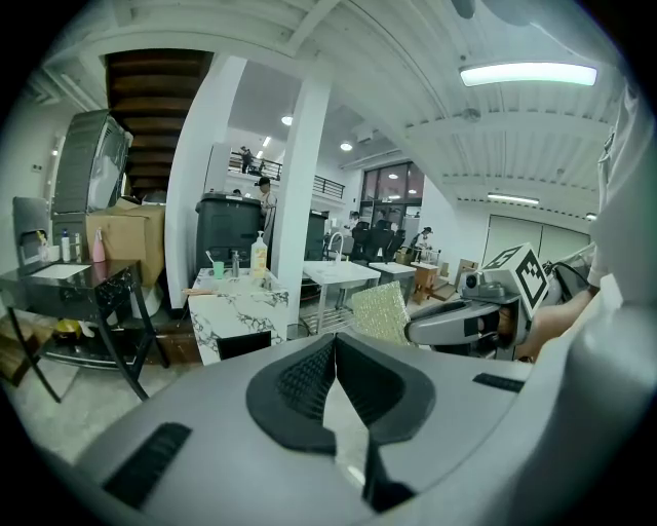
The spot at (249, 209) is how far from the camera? approximately 1.2 metres
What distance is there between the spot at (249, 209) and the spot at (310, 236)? approximately 0.7 metres
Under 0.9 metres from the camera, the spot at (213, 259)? no
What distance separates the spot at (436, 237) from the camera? approximately 5.0 metres
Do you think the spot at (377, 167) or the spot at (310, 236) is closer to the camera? the spot at (310, 236)
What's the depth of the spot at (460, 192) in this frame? approximately 3.7 metres
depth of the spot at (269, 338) approximately 0.8 metres
